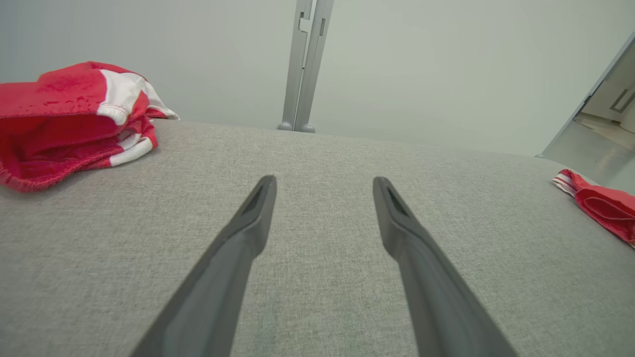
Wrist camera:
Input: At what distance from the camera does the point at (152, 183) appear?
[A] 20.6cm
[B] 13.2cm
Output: A
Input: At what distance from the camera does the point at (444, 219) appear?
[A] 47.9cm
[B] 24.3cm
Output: B
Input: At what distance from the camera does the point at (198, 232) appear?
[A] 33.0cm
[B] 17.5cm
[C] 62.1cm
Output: B
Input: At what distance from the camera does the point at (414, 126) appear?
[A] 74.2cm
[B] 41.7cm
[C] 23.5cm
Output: A
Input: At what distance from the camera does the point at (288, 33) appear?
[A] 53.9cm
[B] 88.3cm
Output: A
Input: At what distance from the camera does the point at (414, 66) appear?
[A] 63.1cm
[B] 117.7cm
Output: A
